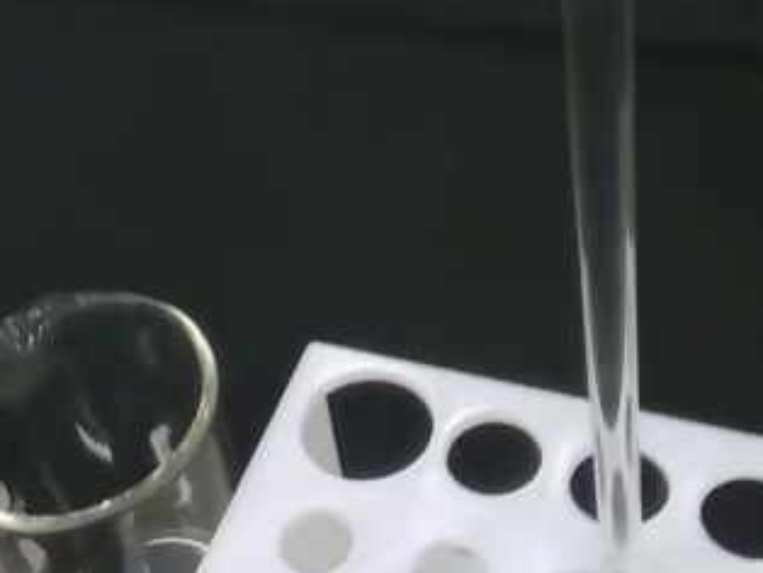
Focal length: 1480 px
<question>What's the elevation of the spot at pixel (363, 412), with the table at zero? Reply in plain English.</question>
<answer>Its height is 60 mm.</answer>
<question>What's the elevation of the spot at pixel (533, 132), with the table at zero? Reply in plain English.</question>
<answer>It's 0 mm up.</answer>
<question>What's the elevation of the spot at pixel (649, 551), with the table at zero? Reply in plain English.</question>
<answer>Its height is 89 mm.</answer>
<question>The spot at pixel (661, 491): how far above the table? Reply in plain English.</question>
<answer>It's 83 mm up.</answer>
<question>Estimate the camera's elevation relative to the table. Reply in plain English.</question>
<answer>The camera is at 363 mm.</answer>
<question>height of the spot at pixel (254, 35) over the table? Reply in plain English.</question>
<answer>Its height is 0 mm.</answer>
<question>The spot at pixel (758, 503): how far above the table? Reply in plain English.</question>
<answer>It's 73 mm up.</answer>
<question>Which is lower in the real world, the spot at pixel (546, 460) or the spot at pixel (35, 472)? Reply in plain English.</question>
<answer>The spot at pixel (35, 472) is lower.</answer>
